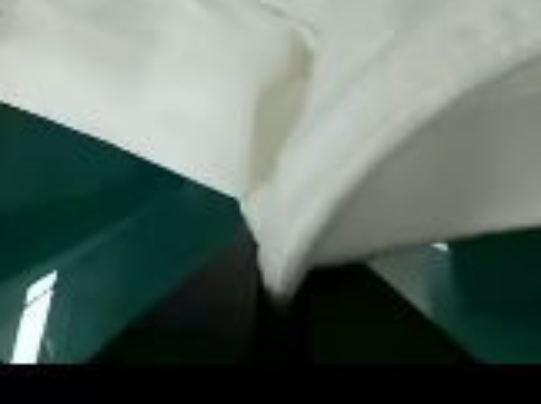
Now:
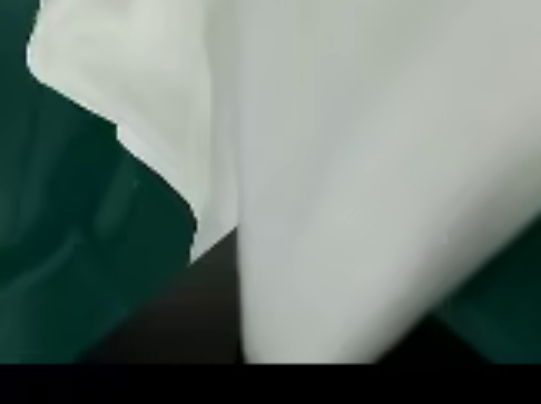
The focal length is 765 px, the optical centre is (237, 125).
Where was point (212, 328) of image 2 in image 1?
on the gripper
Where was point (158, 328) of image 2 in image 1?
on the gripper
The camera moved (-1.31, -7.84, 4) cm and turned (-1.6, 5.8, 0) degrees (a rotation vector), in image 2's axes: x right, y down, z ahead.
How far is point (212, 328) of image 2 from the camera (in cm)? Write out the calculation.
In image 1: it moves with the camera, so can't triangulate
Depth ~ 11.3 cm
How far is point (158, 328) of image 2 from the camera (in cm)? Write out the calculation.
In image 1: it moves with the camera, so can't triangulate
Depth ~ 11.2 cm
